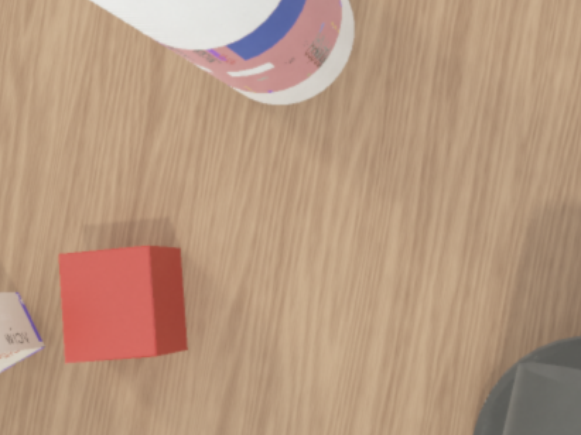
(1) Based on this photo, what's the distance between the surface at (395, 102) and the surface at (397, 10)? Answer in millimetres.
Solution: Roughly 54 millimetres.
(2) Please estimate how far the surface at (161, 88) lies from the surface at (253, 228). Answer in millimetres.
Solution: Roughly 104 millimetres.
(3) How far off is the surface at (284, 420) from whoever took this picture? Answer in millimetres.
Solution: Roughly 620 millimetres.
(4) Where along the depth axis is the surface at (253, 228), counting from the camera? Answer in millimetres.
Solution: Roughly 631 millimetres.
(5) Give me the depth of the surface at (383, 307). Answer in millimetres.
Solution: Roughly 610 millimetres.
